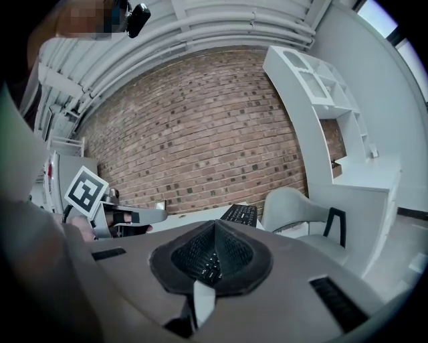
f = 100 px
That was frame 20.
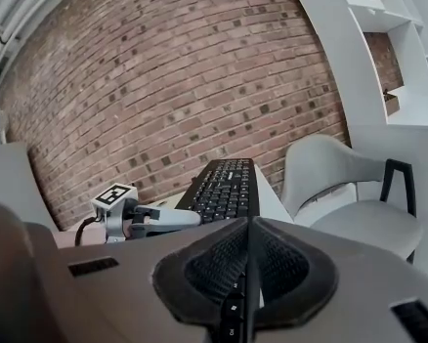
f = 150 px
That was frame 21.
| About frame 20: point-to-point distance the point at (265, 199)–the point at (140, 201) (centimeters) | 111.2 |
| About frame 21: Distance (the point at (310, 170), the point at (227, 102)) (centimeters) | 50.7 |
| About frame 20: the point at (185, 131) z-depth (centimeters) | 80.3 |
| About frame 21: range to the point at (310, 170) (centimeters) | 58.3 |
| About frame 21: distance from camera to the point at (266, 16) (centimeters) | 47.9 |
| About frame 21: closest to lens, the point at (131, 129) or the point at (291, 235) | point at (291, 235) |
